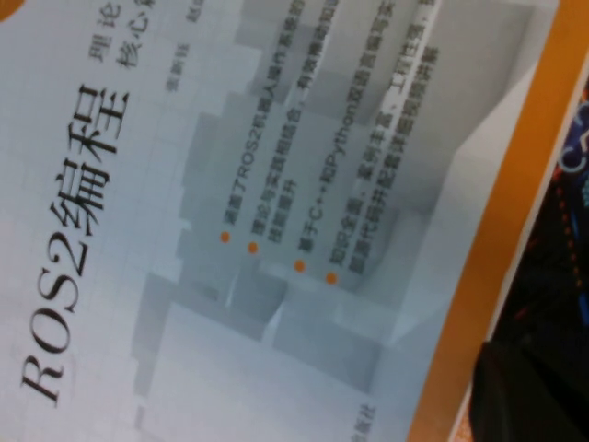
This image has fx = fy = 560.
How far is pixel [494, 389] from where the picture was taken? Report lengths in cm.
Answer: 10.1 centimeters
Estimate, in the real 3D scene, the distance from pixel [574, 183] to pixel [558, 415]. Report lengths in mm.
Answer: 70 millimeters
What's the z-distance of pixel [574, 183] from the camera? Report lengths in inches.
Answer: 5.4 inches
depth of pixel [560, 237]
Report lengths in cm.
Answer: 13.7 centimeters
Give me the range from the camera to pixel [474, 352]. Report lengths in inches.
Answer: 4.6 inches
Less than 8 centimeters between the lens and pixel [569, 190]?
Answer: no
